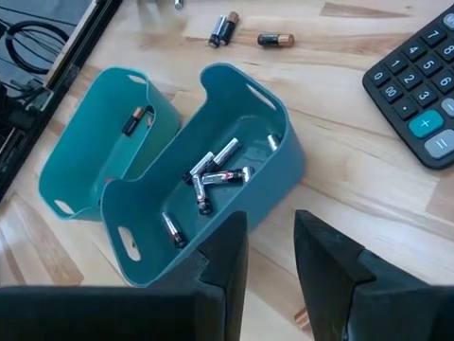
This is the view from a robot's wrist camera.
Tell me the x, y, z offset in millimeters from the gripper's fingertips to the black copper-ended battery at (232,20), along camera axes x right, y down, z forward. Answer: (-20, -239, 330)
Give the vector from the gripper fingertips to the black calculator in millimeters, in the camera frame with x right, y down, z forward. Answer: (154, -86, 127)
